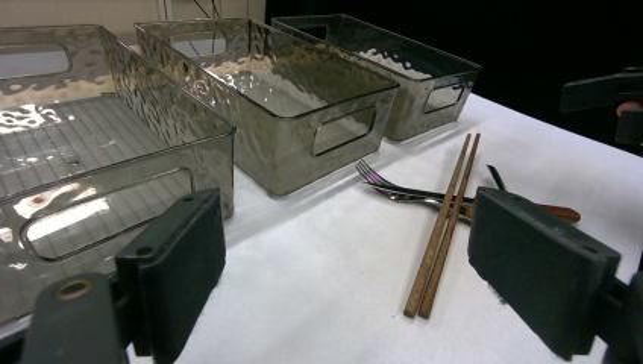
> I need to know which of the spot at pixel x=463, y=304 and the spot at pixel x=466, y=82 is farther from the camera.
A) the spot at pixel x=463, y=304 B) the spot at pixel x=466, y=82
B
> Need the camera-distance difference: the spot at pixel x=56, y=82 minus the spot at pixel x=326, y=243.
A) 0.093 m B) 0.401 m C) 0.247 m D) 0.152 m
A
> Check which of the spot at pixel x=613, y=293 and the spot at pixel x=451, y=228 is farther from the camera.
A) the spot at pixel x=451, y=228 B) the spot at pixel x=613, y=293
A
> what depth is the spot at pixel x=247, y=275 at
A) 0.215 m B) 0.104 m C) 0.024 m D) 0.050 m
A
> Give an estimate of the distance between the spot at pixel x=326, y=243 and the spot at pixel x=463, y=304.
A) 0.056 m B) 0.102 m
B
